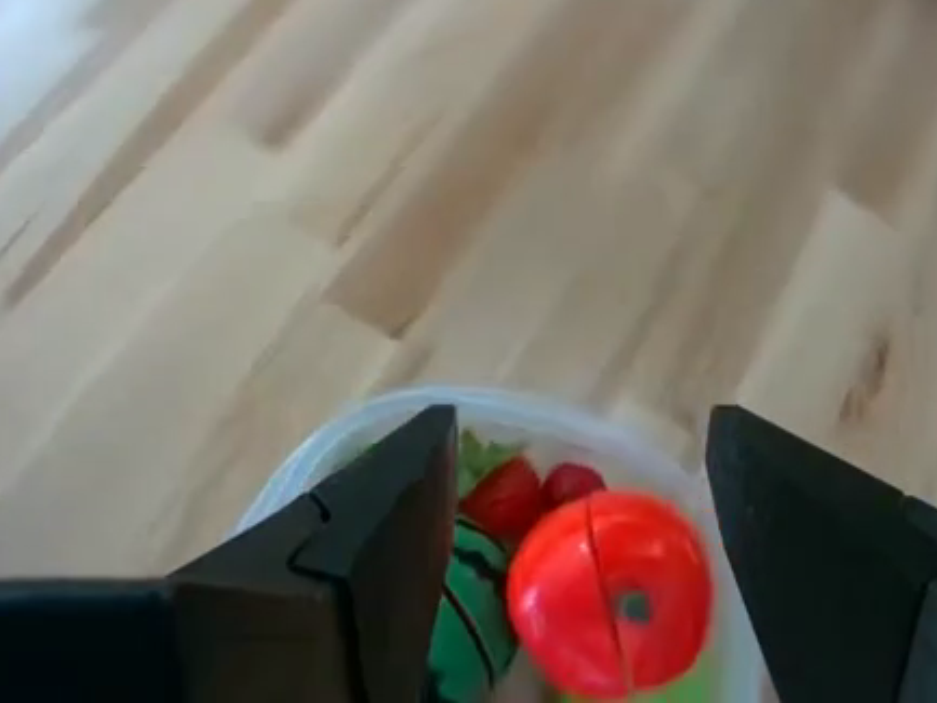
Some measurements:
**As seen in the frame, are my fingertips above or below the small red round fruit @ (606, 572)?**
Above.

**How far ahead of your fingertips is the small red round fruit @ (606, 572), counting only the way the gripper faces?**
Approx. 0.056 m.

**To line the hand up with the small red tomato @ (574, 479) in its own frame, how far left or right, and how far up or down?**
0.004 m right, 0.079 m down.

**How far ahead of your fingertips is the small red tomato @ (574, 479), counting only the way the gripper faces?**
Approx. 0.113 m.

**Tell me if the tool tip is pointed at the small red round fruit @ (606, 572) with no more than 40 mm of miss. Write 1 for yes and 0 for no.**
0

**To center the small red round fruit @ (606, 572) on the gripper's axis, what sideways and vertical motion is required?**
0.009 m right, 0.072 m down.

